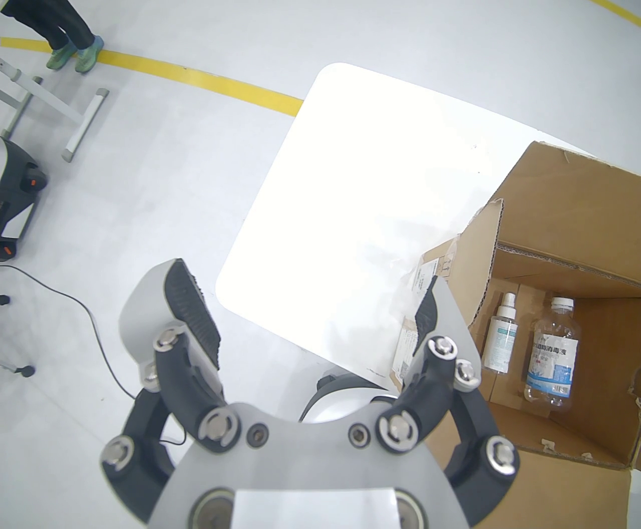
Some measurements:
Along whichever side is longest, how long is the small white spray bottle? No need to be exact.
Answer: Estimated 14 centimeters.
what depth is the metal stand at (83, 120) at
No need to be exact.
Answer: It's about 124 centimeters away.
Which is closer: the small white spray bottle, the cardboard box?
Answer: Should be the cardboard box.
